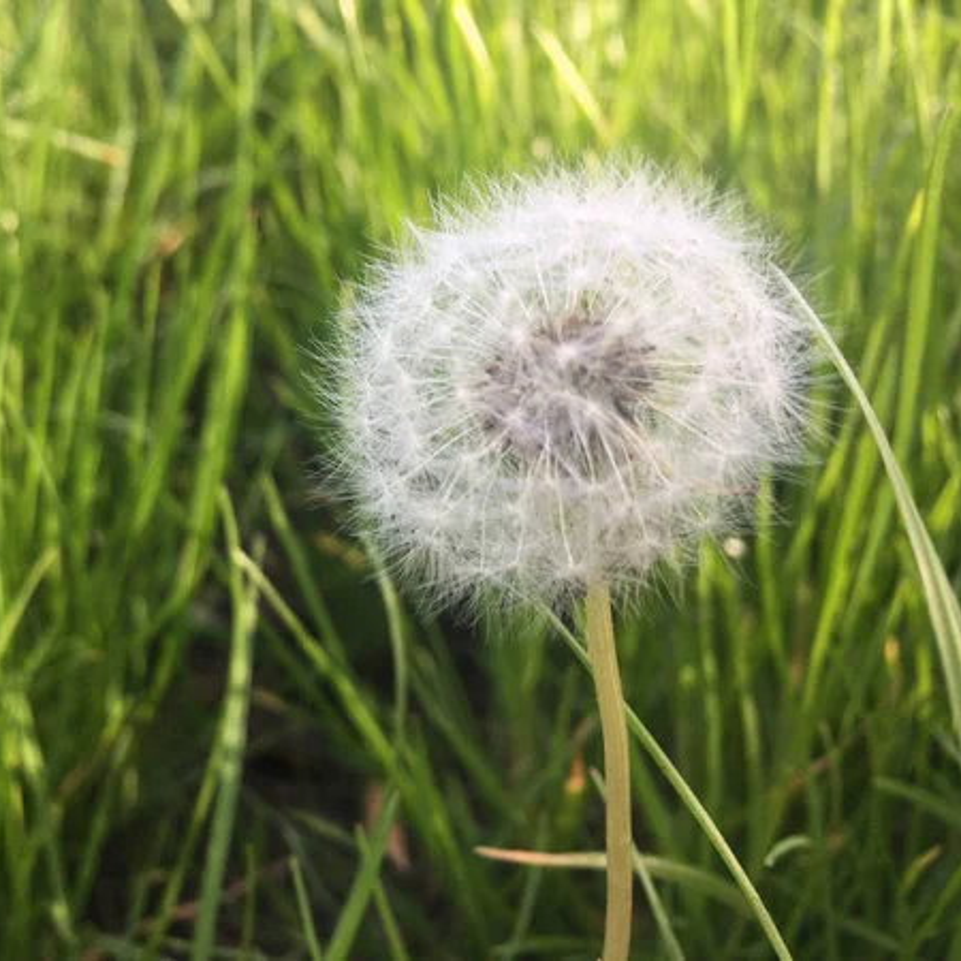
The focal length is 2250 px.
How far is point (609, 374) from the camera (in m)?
0.202
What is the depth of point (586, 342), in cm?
20.3
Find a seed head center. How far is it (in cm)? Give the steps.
Position in the image: (566, 394)
Opposite edges: (481, 419), (652, 368)
Size in pixels = sqrt((652 - 481)^2 + (419 - 368)^2) = 178 px
Physical size ≈ 1.6 cm
Distance from the camera = focal length * physical size / size in pixels = 2250 * 1.6 / 178 = 20.2 cm
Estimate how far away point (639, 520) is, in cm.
20.1
